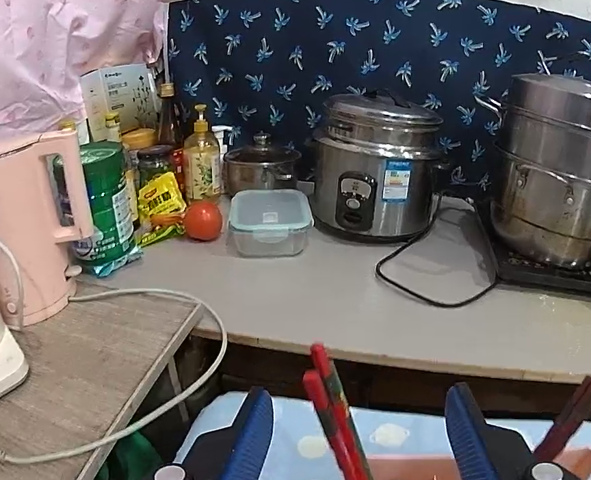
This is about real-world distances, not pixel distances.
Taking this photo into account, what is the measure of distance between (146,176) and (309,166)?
40.6cm

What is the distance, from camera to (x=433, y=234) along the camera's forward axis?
2.794ft

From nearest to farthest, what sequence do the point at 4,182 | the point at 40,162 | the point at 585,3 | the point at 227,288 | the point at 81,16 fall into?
the point at 4,182, the point at 40,162, the point at 227,288, the point at 81,16, the point at 585,3

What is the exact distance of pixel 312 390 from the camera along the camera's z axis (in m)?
0.200

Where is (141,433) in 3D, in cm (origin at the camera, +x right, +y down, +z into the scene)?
(-27.1, 31.5, 62.3)

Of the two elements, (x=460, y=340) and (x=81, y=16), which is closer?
(x=460, y=340)

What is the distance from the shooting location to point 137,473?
1.863ft

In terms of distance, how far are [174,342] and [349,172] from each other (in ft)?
1.388

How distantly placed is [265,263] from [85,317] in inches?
12.63

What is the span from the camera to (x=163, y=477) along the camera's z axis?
0.075 meters

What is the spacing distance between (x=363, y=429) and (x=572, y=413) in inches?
10.72

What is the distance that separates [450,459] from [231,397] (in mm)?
324

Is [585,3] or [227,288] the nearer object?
[227,288]

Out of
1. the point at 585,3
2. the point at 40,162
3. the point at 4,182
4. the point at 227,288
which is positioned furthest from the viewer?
the point at 585,3

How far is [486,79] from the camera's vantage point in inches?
33.68

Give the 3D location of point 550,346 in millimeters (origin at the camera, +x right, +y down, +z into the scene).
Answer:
(366, 149, 511)

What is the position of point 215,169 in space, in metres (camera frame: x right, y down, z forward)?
(-0.183, -0.160, 0.930)

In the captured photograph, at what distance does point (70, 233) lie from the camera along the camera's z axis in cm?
53.1

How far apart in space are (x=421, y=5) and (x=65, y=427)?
3.280 ft

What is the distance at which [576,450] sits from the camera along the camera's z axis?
0.233 metres

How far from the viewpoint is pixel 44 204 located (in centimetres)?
49.9

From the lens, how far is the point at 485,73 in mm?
850

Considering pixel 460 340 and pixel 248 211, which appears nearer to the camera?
pixel 460 340
